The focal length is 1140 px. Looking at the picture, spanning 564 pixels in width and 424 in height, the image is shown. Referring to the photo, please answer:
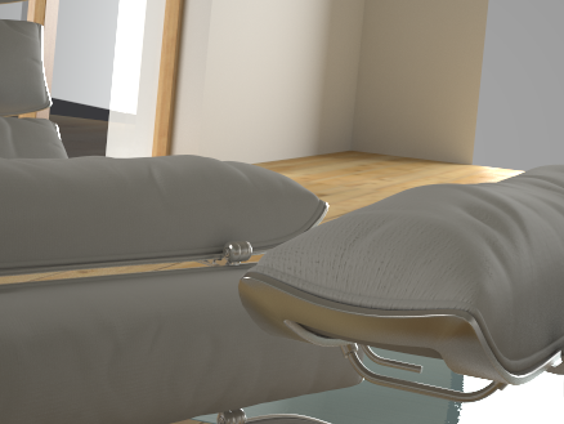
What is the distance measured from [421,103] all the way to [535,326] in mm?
6061

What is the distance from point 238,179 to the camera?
1.14 metres

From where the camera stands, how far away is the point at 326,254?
0.56 metres

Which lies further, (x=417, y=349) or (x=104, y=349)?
(x=104, y=349)

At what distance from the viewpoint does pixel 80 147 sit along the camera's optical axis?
4.22 meters

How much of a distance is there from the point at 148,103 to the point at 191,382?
3.75 metres

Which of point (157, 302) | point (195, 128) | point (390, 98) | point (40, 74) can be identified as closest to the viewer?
point (157, 302)

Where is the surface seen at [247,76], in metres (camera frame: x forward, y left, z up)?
(5.18, 0.15, 0.61)

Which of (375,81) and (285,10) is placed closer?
(285,10)

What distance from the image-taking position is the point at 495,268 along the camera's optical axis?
55cm

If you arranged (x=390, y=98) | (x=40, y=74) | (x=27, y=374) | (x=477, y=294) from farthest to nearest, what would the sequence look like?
1. (x=390, y=98)
2. (x=40, y=74)
3. (x=27, y=374)
4. (x=477, y=294)

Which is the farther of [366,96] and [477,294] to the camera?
[366,96]

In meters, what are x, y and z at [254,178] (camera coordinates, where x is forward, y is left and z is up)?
(1.16, 0.03, 0.03)

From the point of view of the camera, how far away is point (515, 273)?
22.6 inches

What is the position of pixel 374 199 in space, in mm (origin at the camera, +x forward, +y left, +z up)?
(4387, -354, 50)

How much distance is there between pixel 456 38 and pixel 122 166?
5.61 m

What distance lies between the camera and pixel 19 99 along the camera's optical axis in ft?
5.06

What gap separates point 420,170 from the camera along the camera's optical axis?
19.1ft

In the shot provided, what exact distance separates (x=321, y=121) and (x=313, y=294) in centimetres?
569

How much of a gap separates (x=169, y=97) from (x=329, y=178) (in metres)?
0.78

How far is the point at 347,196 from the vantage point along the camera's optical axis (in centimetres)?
439

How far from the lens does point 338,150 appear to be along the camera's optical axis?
6544mm

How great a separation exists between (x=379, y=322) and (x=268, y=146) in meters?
5.01
